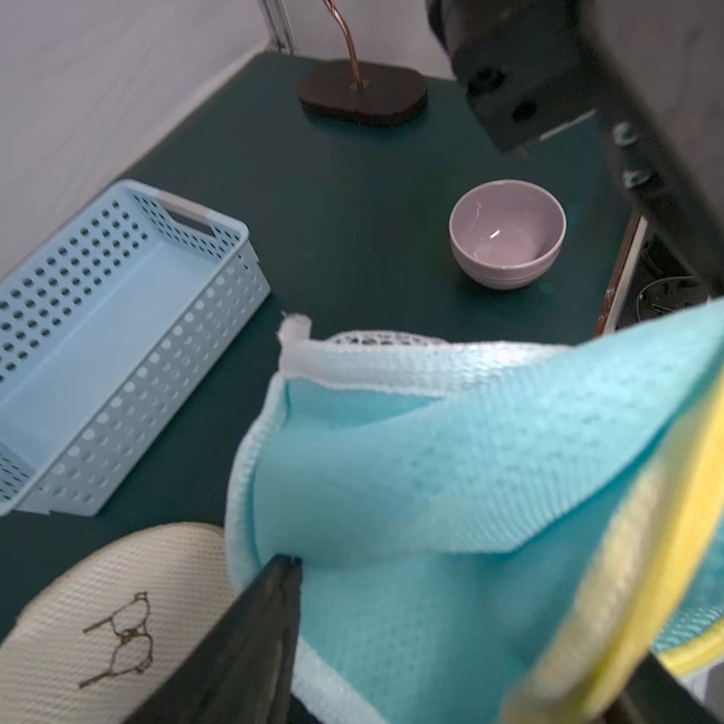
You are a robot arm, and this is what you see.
- Suppose the length of the purple bowl at <508, 222> minus the length of the light blue perforated basket at <34, 405> came out below zero. Must something have gone wrong?
= no
- For the light blue perforated basket at <34, 405> to come late in a sideways sweep across the picture, which side should the sweep start on, right or left?
= right
- Would a computed width ratio of the light blue perforated basket at <34, 405> over the purple bowl at <508, 222> below one be a mistake?
= yes
